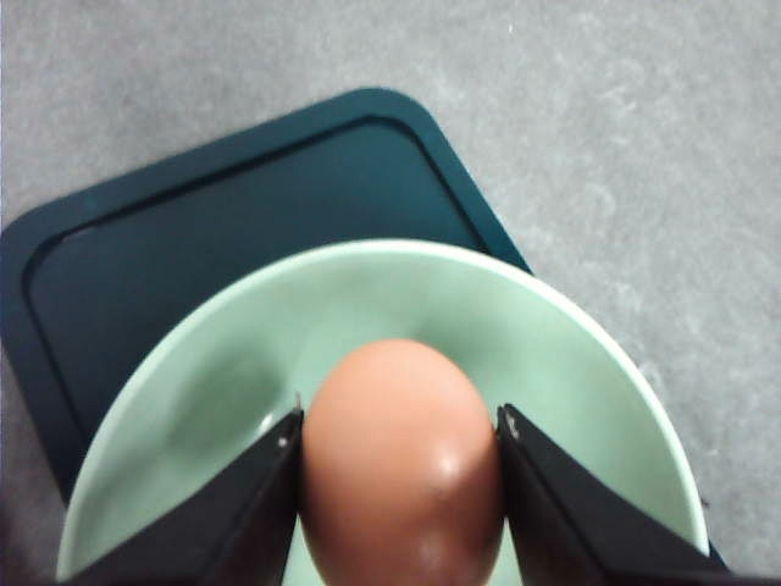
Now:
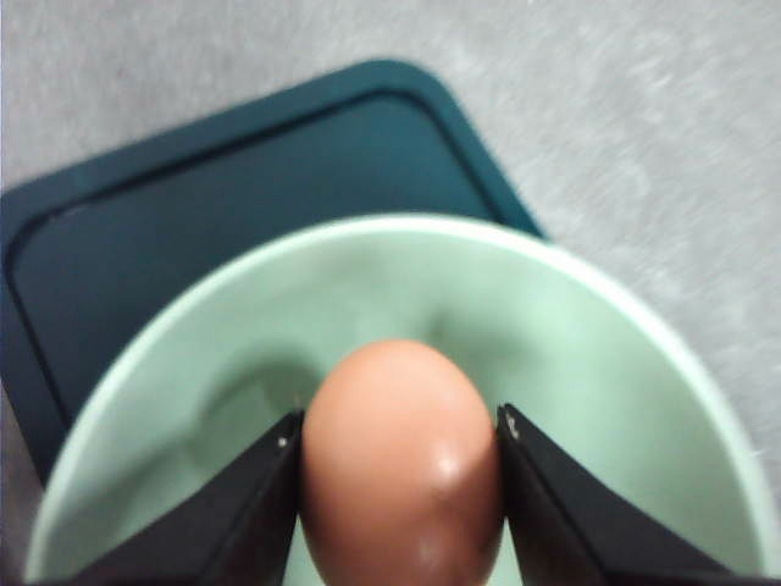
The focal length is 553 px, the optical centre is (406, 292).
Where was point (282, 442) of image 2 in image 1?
on the gripper
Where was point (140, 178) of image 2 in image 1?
[147, 202]
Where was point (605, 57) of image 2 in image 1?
[577, 84]
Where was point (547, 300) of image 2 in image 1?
[514, 317]
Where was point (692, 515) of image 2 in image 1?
[640, 506]
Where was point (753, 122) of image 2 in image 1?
[714, 144]
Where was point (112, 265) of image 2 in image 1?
[122, 282]
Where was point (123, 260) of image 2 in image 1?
[132, 278]
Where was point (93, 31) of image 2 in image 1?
[99, 61]
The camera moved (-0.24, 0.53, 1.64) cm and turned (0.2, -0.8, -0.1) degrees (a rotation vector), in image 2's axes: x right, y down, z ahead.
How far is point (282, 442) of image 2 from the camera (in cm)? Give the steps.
Same point in image 1: it moves with the camera, so can't triangulate
Depth ≈ 10.8 cm
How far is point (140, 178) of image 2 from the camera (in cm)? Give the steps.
Same point in image 1: (147, 202)
Lens distortion: small
Without the rotation = (147, 202) rotated by (-0.2, 0.8, 0.1) degrees = (157, 204)
Disparity in y = 204 − 178 = 26 px
Pixels from centre = 204 − 292 = -88 px
Depth = (focal length × move down − pixels from centre × move ahead) ÷ disparity = (553 × 0.53 − (-88) × 1.64) ÷ 26 = (293.09 − (-144.32)) ÷ 26 = 437.41 ÷ 26 = 16.8 cm
